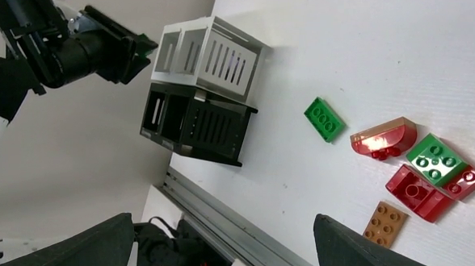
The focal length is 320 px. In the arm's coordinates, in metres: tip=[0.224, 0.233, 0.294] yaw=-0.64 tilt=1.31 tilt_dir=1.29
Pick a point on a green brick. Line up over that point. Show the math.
Green brick: pixel (431, 156)
Spot straight below the gripper: (446, 245)
Offset right in the image ≈ 0.013 m (as if seen from straight overhead; perspective puts the point's pixel left of the landing spot)
Offset up in the image ≈ 0.080 m
Image right, in the arm's axes = (cos(yaw), sin(yaw)) = (cos(-0.64), sin(-0.64)) = (0.802, -0.597)
Image up, in the arm's axes = (-sin(yaw), cos(yaw)) = (0.597, 0.802)
Move = offset right × image right + offset up × image up = 0.013 × (0.802, -0.597) + 0.080 × (0.597, 0.802) = (0.058, 0.056) m
New position = tip + move = (0.224, 0.233) + (0.058, 0.056) = (0.282, 0.289) m
Distance to move = √(0.058² + 0.056²) = 0.081 m
Lined up to begin with (within 0.02 m)? 0.081 ≥ 0.02, so no
